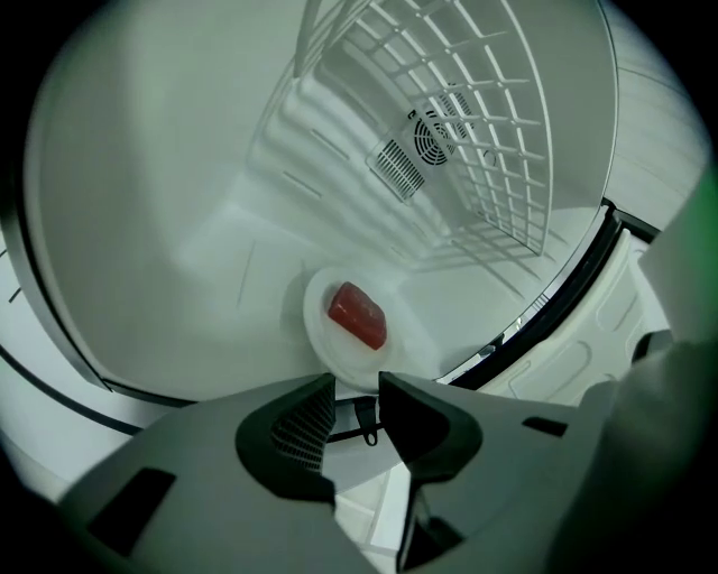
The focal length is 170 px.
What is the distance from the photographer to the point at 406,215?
0.266 metres

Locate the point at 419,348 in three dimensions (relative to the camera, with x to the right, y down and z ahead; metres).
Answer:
(0.093, 0.096, 0.245)

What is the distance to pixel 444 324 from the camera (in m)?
0.278

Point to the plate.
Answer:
[323, 342]

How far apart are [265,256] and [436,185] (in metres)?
0.275

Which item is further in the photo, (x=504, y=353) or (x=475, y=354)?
(x=475, y=354)

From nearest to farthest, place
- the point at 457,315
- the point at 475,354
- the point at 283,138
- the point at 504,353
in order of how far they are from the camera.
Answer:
the point at 283,138 < the point at 504,353 < the point at 475,354 < the point at 457,315

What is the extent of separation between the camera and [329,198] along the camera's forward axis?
0.204m

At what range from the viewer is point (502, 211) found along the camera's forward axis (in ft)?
0.675

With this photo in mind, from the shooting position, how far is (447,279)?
0.300 meters

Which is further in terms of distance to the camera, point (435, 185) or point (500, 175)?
point (435, 185)

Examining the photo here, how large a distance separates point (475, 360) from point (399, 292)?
0.649 feet

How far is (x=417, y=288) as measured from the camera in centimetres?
34.1

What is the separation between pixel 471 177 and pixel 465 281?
172mm

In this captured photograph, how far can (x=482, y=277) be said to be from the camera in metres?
0.252

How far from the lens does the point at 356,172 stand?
0.636 feet

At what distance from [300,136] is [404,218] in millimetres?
194

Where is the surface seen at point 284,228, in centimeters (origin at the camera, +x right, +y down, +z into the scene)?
(-9.5, -7.5, 20.2)
